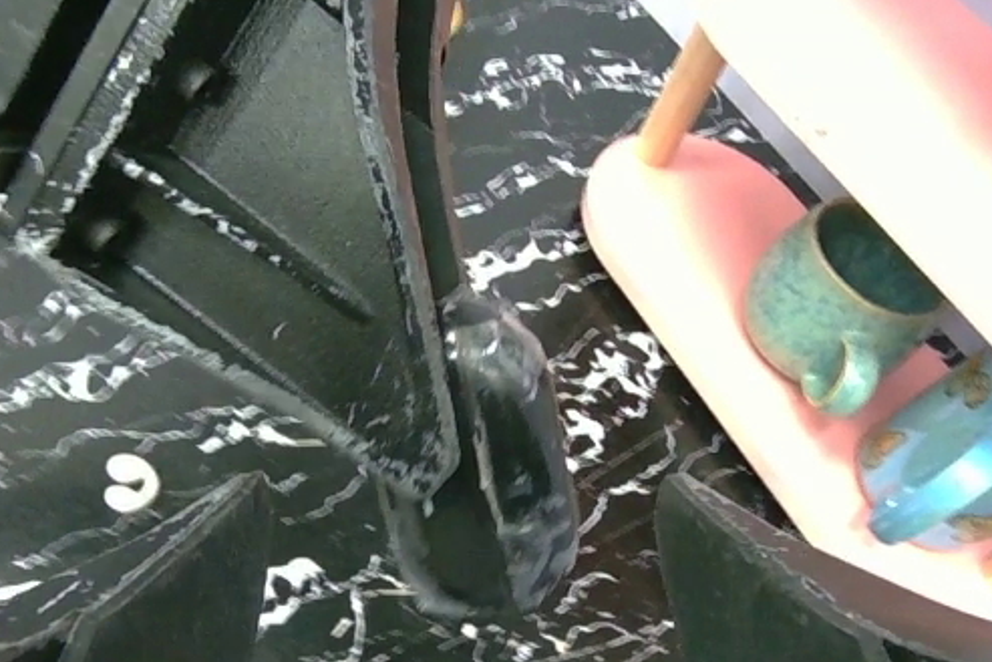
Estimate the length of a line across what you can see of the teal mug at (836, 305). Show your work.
Physical size ≈ 9.8 cm
Edge pixels: (774, 243), (895, 364)
Size in pixels = √((895 - 774)² + (364 - 243)²) = 171 px
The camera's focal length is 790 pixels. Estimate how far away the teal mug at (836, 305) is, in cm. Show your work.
Distance = focal length · physical size / size in pixels = 790 · 9.8 / 171 = 45.3 cm
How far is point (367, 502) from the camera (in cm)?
42.8
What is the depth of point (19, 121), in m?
0.122
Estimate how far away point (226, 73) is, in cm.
12.6
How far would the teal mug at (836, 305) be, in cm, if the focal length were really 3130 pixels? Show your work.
Distance = focal length · physical size / size in pixels = 3130 · 9.8 / 171 = 179.4 cm
